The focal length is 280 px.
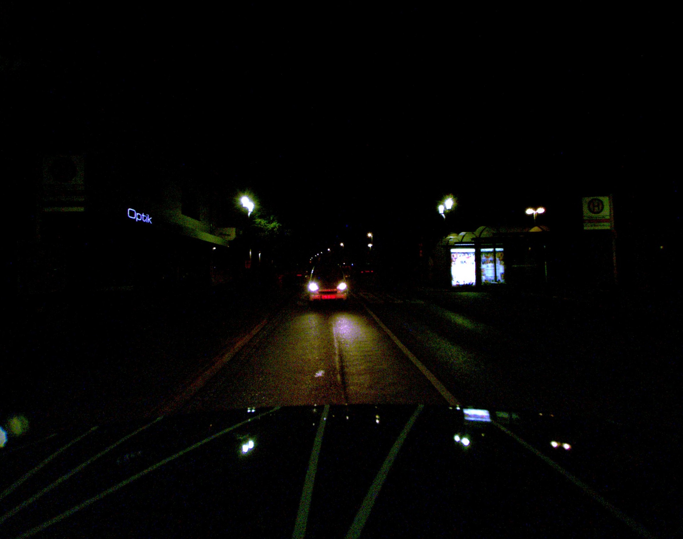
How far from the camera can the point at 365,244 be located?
70523 millimetres

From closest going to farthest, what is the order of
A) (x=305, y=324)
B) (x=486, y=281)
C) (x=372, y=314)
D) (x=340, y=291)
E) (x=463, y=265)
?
(x=305, y=324) → (x=372, y=314) → (x=340, y=291) → (x=463, y=265) → (x=486, y=281)

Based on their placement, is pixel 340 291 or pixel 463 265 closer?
pixel 340 291

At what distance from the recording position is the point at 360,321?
7962 mm

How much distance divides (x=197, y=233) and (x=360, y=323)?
10249 mm

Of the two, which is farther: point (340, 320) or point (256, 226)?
point (256, 226)

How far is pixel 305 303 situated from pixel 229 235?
370 inches

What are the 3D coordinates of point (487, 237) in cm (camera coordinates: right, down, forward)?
(568, -126, 1110)

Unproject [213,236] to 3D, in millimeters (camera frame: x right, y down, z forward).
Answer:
(-8504, -2182, 18122)

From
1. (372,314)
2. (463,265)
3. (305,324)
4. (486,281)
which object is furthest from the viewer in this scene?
(486,281)

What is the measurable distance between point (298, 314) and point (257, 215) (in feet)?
33.4

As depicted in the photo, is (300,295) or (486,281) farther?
(486,281)

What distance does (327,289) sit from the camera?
9.91m

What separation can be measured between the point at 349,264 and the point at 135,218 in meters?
54.7

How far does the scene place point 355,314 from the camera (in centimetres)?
911

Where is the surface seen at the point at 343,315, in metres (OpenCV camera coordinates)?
(0.05, 1.48, 9.04)

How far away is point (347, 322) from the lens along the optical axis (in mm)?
7949

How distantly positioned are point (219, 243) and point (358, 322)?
1215cm

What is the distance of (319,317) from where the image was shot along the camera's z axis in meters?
8.65

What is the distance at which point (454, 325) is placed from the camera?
7.56 metres

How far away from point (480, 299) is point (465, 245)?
95.5 inches

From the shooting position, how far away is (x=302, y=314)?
30.1 ft

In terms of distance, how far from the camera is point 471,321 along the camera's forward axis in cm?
835
